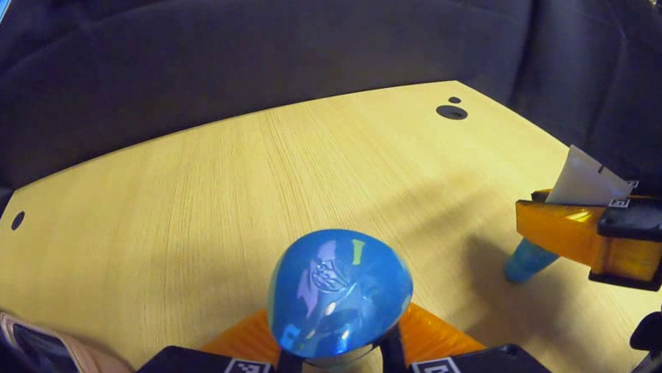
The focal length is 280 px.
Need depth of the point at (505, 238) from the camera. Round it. approx. 25 centimeters
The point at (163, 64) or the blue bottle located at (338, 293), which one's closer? the blue bottle located at (338, 293)
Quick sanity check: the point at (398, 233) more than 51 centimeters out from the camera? no
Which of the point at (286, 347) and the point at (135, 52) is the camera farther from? the point at (135, 52)
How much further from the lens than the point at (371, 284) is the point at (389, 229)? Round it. approx. 18 centimeters
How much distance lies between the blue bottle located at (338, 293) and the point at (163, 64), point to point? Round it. approx. 38 centimeters
